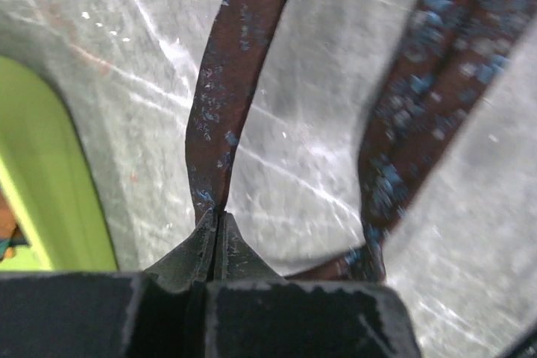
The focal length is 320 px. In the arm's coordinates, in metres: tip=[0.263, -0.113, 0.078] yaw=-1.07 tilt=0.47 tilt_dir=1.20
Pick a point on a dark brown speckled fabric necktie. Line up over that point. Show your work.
Dark brown speckled fabric necktie: pixel (462, 33)
Going straight down, the gripper lands at: (262, 153)
Offset right in the image ≈ 0.090 m
Offset up in the image ≈ 0.077 m
Image right, in the arm's axes = (cos(yaw), sin(yaw)) = (cos(-1.07), sin(-1.07)) = (0.480, -0.877)
Image up, in the arm's axes = (-sin(yaw), cos(yaw)) = (0.877, 0.480)
Move = offset right × image right + offset up × image up = 0.090 × (0.480, -0.877) + 0.077 × (0.877, 0.480) = (0.111, -0.042) m
Target = tip + move = (0.263, -0.113) + (0.111, -0.042) = (0.374, -0.155) m
Distance to move = √(0.111² + (-0.042)²) = 0.119 m
Already lined up (within 0.02 m)? 0.119 ≥ 0.02, so no
